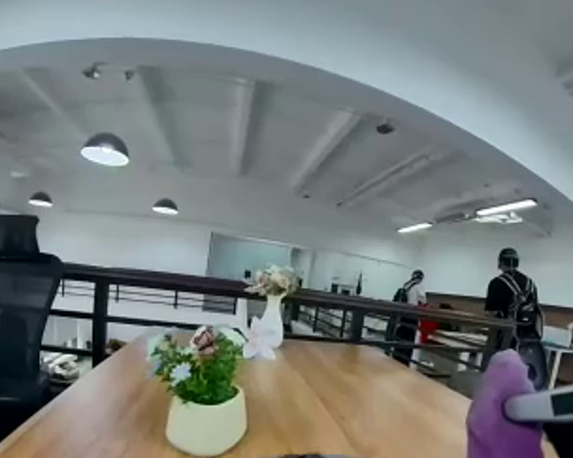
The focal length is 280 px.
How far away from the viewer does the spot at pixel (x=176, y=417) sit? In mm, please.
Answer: approx. 322 millimeters
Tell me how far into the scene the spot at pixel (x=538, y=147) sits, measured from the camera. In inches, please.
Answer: approx. 75.6 inches
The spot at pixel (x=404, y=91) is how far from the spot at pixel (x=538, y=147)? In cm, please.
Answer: approx. 135.5 centimeters
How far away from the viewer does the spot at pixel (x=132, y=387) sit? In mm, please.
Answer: approx. 491 millimeters
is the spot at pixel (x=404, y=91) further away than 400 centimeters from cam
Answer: no
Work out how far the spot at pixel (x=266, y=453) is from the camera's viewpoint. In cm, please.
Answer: approx. 33.4 centimeters
